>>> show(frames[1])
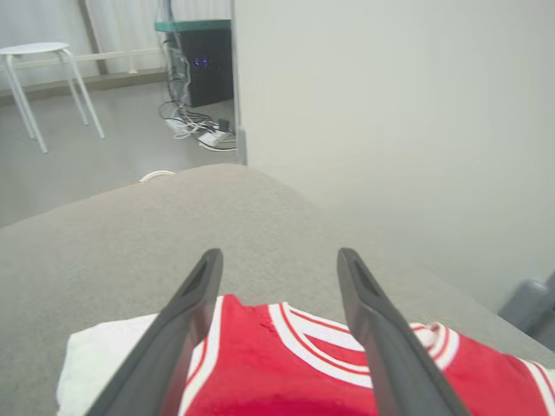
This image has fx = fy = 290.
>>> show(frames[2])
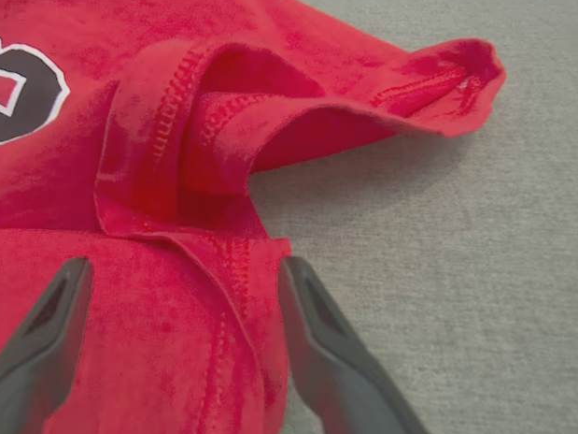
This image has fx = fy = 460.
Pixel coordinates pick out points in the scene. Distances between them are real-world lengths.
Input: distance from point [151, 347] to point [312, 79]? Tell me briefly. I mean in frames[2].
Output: It comes to 10.8 cm.
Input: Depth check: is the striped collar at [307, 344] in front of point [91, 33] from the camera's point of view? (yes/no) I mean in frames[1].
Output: Yes
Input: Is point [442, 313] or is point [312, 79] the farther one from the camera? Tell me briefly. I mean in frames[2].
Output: Point [312, 79] is more distant.
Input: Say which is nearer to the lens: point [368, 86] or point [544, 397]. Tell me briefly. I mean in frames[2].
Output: That would be point [544, 397].
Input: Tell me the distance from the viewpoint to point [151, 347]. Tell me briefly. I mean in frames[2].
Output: 10.7 cm or so.
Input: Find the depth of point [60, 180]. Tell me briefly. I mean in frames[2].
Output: Approximately 12.6 cm.
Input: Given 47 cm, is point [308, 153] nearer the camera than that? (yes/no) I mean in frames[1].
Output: No
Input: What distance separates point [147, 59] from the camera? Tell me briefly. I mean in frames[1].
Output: Its depth is about 286.6 cm.
